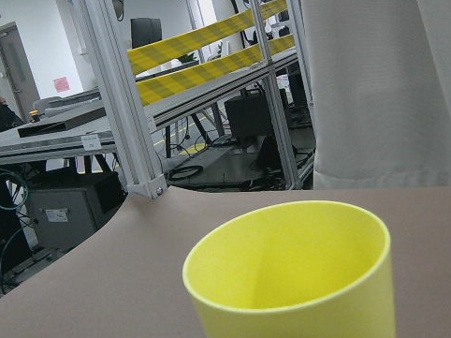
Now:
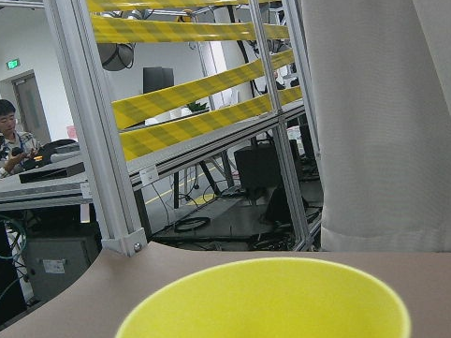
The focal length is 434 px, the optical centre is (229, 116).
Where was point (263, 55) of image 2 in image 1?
[253, 5]
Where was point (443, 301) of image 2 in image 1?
[425, 225]
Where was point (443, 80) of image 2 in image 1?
[430, 32]
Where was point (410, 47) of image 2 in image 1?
[400, 0]
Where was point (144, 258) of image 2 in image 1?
[168, 201]
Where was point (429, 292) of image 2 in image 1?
[415, 218]
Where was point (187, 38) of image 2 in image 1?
out of view
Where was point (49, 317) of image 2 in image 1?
[92, 251]
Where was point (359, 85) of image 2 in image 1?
[351, 38]
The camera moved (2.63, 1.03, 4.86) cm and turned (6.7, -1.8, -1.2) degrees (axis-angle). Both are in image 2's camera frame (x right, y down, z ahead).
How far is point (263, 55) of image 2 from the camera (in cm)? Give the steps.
In image 1: (253, 5)
Lens distortion: small
Corrected for the turn = (253, 5) rotated by (-6.7, 1.8, 1.2) degrees = (268, 58)
Shift in x = 268 - 263 = 5 px, too small to triangulate
Depth by eye ≈ 223.0 cm
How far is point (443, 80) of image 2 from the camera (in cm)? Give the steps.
In image 1: (430, 32)
Lens distortion: small
Corrected for the turn = (430, 32) rotated by (-6.7, 1.8, 1.2) degrees = (445, 87)
Shift in y = 87 - 80 = 7 px, too small to triangulate
Depth by eye ≈ 75.2 cm
